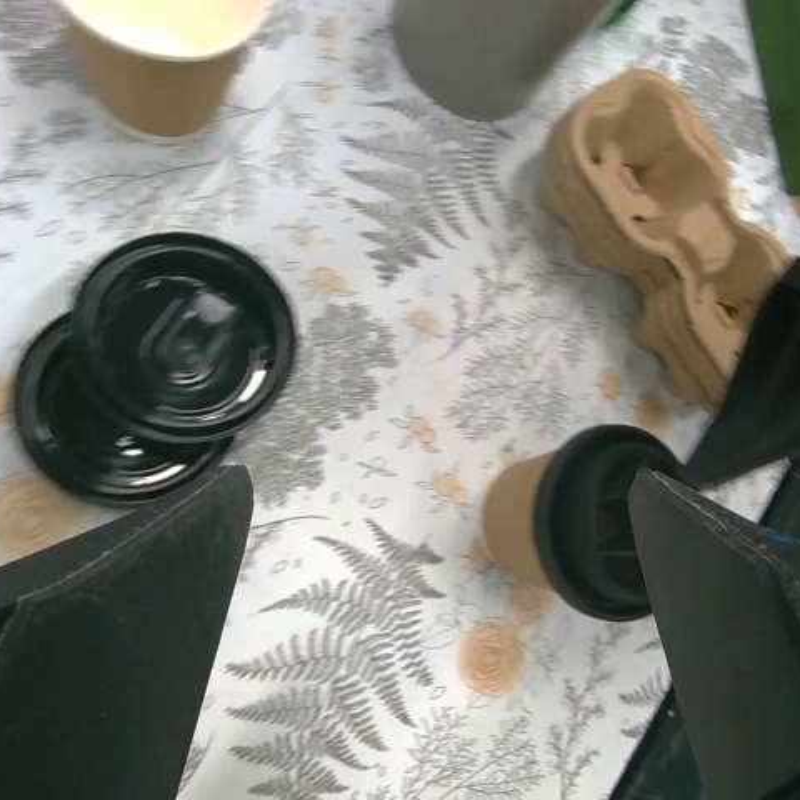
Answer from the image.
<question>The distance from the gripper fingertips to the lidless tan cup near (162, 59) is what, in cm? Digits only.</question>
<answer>20.8</answer>
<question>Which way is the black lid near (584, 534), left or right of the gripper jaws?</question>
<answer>right</answer>
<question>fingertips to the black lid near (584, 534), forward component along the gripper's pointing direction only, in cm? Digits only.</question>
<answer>5.3</answer>
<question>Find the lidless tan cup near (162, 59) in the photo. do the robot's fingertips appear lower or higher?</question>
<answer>lower</answer>
